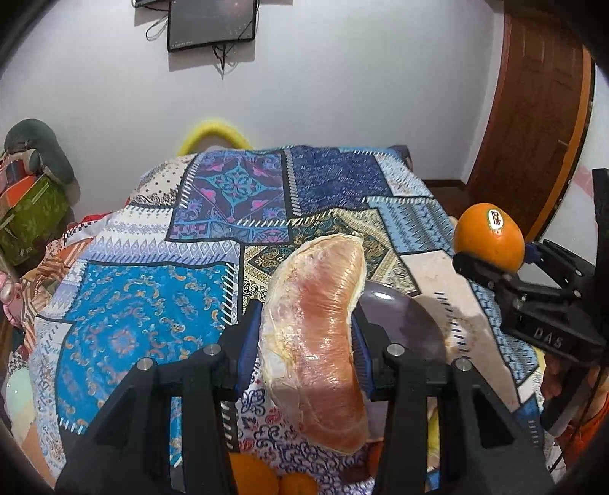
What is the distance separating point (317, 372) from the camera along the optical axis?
85 mm

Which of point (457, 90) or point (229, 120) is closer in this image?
point (229, 120)

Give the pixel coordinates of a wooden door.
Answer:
(533, 114)

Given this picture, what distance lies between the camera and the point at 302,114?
1087 millimetres

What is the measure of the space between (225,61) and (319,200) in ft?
3.059

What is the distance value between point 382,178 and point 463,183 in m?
1.952

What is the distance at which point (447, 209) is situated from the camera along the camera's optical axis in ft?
5.129

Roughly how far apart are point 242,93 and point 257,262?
990mm

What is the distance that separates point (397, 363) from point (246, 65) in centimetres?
120.2

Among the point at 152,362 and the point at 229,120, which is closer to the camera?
the point at 152,362

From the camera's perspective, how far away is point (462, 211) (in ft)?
5.169

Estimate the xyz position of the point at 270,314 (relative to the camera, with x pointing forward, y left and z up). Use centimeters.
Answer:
(10.2, 1.6, -3.1)

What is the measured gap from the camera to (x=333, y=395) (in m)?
0.080

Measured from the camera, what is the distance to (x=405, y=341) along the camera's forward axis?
23.1 centimetres

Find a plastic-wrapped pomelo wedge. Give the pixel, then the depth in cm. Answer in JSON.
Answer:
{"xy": [320, 335], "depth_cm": 9.4}

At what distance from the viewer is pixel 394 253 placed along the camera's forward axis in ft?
1.127

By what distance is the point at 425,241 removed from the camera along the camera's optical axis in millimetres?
373

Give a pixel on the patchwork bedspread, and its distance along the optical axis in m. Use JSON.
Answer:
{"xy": [152, 305], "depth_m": 0.231}

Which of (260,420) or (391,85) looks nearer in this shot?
(260,420)

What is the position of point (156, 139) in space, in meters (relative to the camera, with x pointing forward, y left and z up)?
(0.913, 0.747, 0.531)
